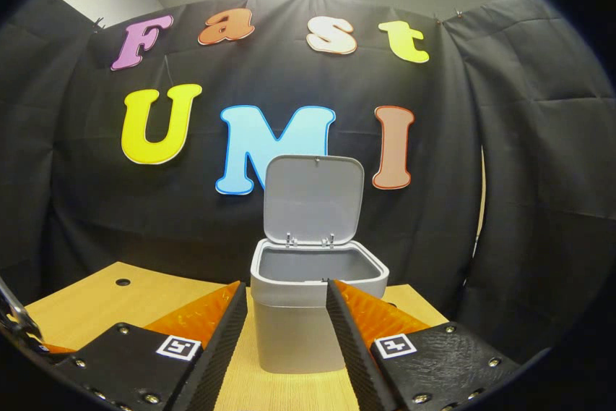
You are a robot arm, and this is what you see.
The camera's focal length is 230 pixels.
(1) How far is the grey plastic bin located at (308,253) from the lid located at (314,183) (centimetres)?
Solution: 16.5 centimetres.
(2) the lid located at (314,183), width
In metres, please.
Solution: 0.192 metres.
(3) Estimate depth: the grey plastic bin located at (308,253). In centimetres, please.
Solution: 45.4 centimetres.
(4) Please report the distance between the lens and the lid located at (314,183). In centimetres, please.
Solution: 43.1 centimetres.
